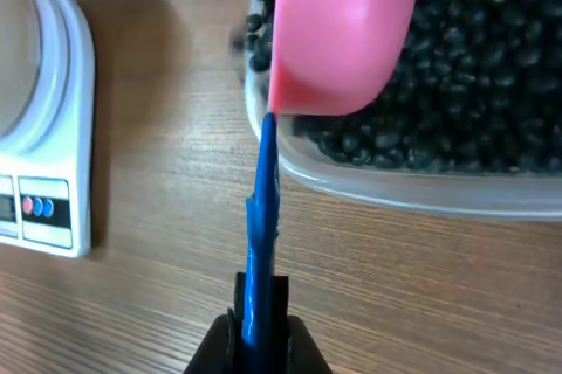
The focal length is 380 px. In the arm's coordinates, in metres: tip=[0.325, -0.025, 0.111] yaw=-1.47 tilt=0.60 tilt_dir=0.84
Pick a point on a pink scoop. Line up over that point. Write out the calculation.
Pink scoop: at (341, 22)
Where the gripper would land: (357, 260)
Offset right in the picture ≈ 0.016 m (as if seen from straight overhead; perspective puts the point's pixel left of the landing spot)
Offset up in the picture ≈ 0.085 m
Picture right, in the arm's axes = (cos(yaw), sin(yaw)) = (cos(-1.47), sin(-1.47)) = (0.101, -0.995)
Picture up, in the arm's axes = (-sin(yaw), cos(yaw)) = (0.995, 0.101)
Move = offset right * picture right + offset up * picture up = 0.016 * (0.101, -0.995) + 0.085 * (0.995, 0.101) = (0.086, -0.007) m
Target = tip + move = (0.325, -0.025) + (0.086, -0.007) = (0.411, -0.032) m
Distance to move = sqrt(0.086^2 + (-0.007)^2) = 0.086 m
Already lined up (within 0.02 m)? 0.086 >= 0.02, so no
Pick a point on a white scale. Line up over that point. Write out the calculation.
White scale: at (28, 166)
Where the gripper would land: (357, 260)
Offset right in the picture ≈ -0.259 m
Offset up in the picture ≈ 0.058 m
Picture right, in the arm's axes = (cos(yaw), sin(yaw)) = (cos(-1.47), sin(-1.47)) = (0.101, -0.995)
Picture up, in the arm's axes = (-sin(yaw), cos(yaw)) = (0.995, 0.101)
Move = offset right * picture right + offset up * picture up = -0.259 * (0.101, -0.995) + 0.058 * (0.995, 0.101) = (0.032, 0.264) m
Target = tip + move = (0.325, -0.025) + (0.032, 0.264) = (0.357, 0.239) m
Distance to move = sqrt(0.032^2 + 0.264^2) = 0.266 m
Already lined up (within 0.02 m)? 0.266 >= 0.02, so no
